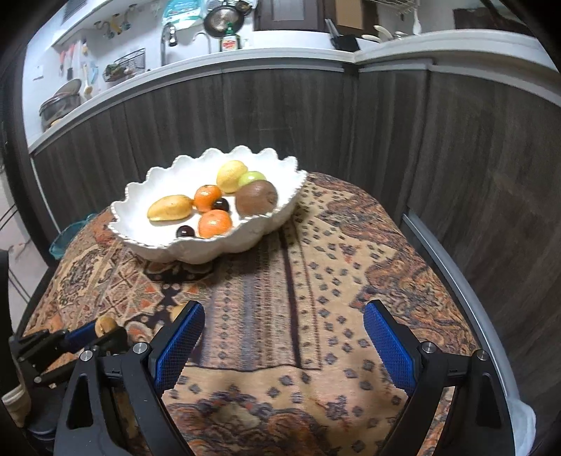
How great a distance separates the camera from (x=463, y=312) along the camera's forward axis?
0.255 metres

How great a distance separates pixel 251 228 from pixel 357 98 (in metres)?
0.663

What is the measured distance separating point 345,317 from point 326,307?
2.1cm

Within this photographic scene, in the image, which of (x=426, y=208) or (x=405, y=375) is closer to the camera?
(x=405, y=375)

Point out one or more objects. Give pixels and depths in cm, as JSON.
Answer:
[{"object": "bowl", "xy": [196, 251], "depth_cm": 19.2}, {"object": "patterned cloth", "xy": [315, 274], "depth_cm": 22.8}]

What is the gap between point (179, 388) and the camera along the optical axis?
5.15 inches

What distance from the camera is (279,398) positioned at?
0.126 metres

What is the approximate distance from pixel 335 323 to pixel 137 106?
87.5 centimetres

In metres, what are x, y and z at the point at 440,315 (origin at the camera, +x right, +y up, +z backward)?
(0.159, -0.075, -0.169)

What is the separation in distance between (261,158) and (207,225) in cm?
18.4

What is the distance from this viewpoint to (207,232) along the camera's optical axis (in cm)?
24.3

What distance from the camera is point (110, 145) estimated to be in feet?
1.964

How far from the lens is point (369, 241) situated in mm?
265

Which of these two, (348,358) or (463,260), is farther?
(463,260)

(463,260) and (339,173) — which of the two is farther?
(339,173)

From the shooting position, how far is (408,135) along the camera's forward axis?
368mm

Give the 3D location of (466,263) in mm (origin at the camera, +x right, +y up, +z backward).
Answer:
(296, -36, -258)

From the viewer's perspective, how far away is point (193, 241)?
17.6cm
